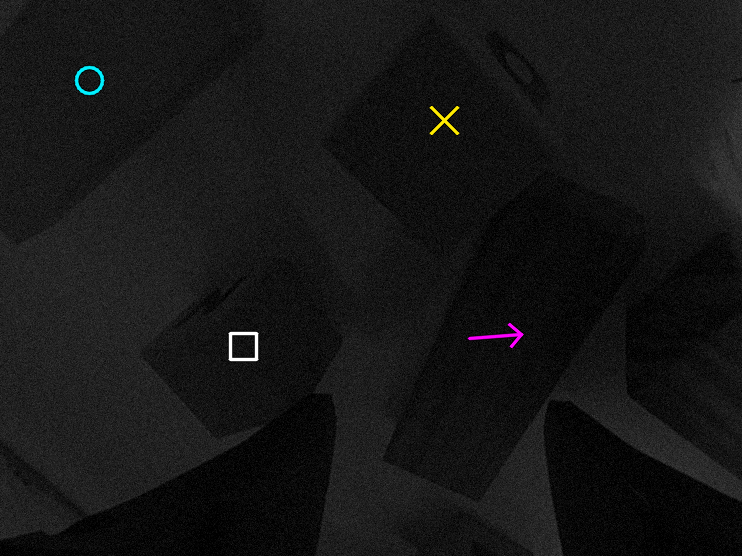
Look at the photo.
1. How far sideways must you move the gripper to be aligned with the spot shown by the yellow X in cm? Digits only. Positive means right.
0.3
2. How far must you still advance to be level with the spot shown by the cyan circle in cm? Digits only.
3.9
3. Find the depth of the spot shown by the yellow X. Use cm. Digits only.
9.6
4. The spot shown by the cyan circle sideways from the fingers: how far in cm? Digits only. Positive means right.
-7.1
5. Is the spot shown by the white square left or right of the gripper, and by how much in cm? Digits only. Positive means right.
-4.2
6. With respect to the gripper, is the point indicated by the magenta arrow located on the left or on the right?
right
